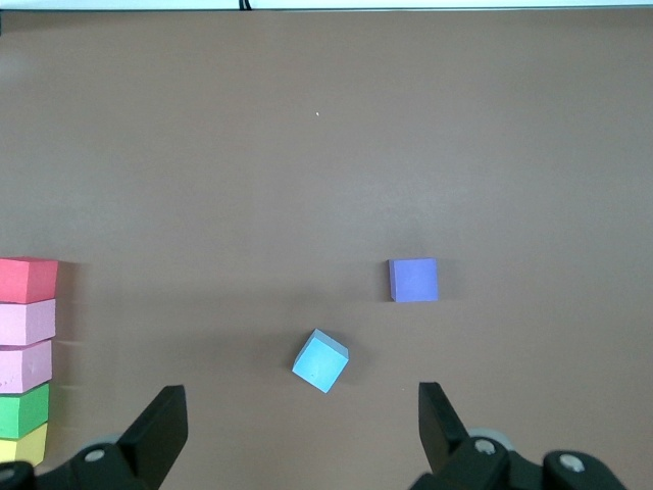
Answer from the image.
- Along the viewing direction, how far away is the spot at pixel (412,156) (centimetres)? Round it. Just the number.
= 62
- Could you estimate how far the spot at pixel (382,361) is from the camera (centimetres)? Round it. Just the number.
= 62
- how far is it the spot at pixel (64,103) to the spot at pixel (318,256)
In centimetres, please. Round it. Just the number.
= 48
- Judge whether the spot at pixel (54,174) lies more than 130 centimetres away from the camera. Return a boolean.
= false
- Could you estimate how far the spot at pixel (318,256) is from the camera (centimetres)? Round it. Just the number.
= 62
